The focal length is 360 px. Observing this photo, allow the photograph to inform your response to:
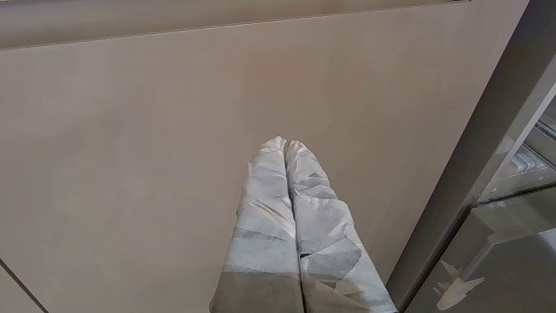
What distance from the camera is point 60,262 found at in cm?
32.5

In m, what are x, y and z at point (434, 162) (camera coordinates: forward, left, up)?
(0.420, -0.174, -0.007)

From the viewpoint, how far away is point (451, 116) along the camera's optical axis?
374 millimetres

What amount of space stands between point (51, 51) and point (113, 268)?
0.791 ft

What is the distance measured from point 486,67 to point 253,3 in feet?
0.750

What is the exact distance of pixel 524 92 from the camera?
0.366 meters

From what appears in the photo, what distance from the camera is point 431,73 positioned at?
323mm

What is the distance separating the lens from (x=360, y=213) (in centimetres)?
44.7

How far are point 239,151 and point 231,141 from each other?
0.014m

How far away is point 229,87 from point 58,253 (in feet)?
0.732

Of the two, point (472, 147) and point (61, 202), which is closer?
point (61, 202)

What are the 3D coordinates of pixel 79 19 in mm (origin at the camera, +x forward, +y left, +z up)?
(205, 115, 80)

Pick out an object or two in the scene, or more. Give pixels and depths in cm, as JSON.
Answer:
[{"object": "pale cabinet panel", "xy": [119, 135], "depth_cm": 25.4}]

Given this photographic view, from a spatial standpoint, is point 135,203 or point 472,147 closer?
point 135,203

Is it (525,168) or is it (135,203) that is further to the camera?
(525,168)

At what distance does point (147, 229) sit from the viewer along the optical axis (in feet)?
1.115

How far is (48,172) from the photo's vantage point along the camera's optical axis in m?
0.252

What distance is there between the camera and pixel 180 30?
22.8cm
